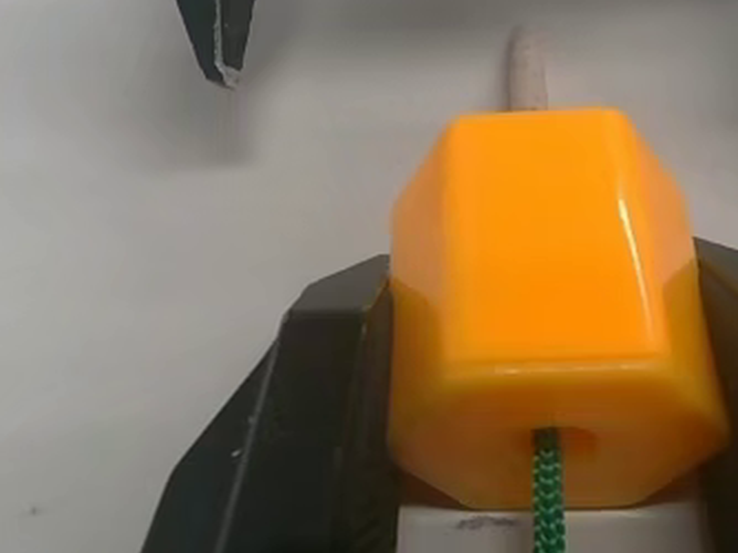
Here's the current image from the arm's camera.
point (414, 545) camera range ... 9.1 cm.
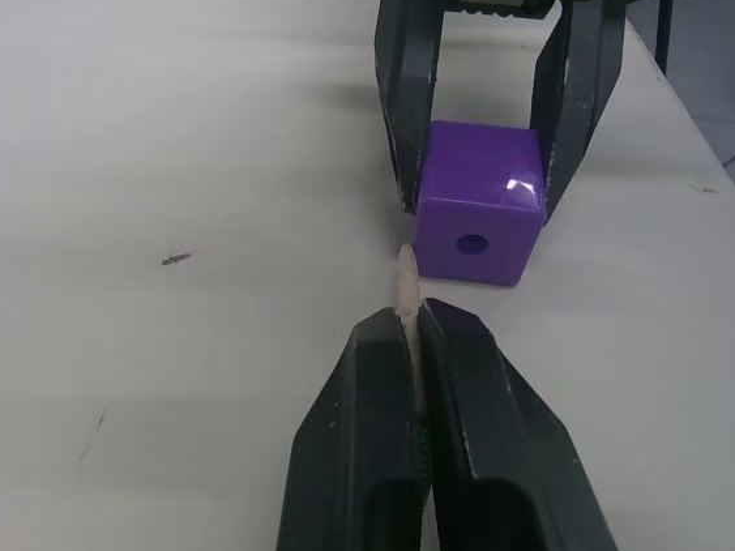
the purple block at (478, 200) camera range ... 11.4 cm.
